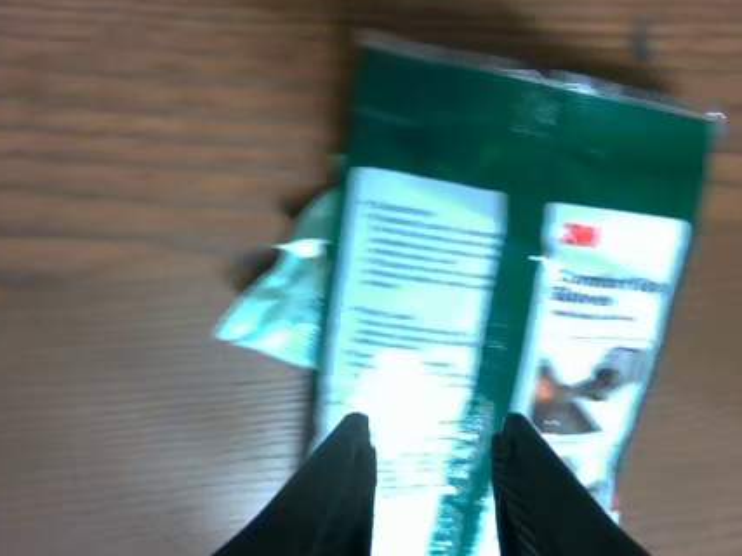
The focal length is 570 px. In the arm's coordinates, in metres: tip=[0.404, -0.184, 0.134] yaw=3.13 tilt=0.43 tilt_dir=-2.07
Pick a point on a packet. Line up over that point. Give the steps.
Packet: pixel (525, 172)
Where the gripper would land: (362, 320)
Offset right in the picture ≈ 0.055 m
Offset up in the picture ≈ 0.051 m
Picture right, in the arm's axes = (cos(yaw), sin(yaw)) = (cos(3.13), sin(3.13)) = (-1.000, 0.012)
Picture up, in the arm's axes = (-sin(yaw), cos(yaw)) = (-0.012, -1.000)
Move = offset right · picture right + offset up · picture up = 0.055 · (-1.000, 0.012) + 0.051 · (-0.012, -1.000) = (-0.056, -0.050) m
New position = tip + move = (0.404, -0.184) + (-0.056, -0.050) = (0.348, -0.234) m
Distance to move = √((-0.056)² + (-0.050)²) = 0.075 m
Lined up before the move (within 0.02 m)? 0.075 ≥ 0.02, so no
